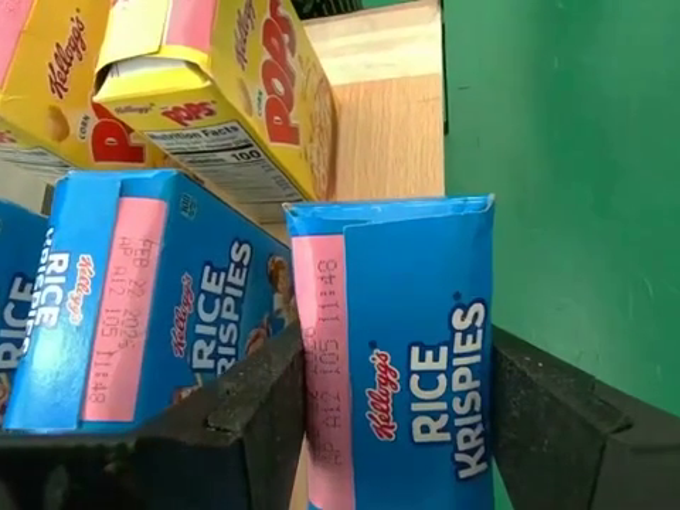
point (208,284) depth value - 13.6 cm.
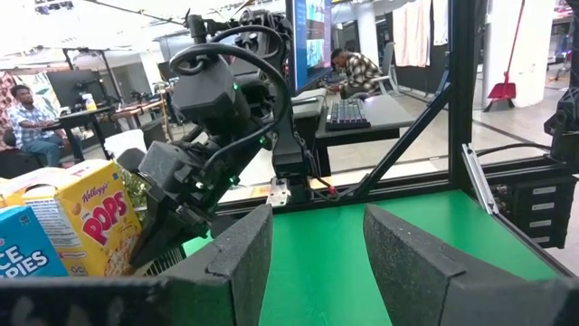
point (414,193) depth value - 66.0 cm.
